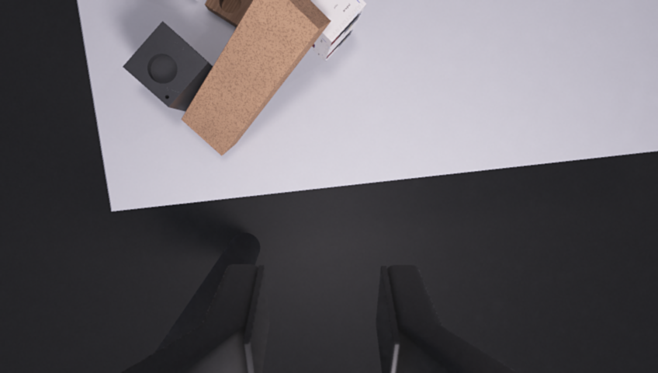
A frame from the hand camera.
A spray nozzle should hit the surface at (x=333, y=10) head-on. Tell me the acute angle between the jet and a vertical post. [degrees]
0
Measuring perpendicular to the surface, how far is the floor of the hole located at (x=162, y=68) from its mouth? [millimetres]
10
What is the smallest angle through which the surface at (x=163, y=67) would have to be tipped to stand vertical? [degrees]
90
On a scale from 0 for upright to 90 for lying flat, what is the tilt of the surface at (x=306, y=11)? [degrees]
37
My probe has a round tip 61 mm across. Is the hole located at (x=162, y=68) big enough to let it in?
No.
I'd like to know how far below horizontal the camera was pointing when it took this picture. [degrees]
83
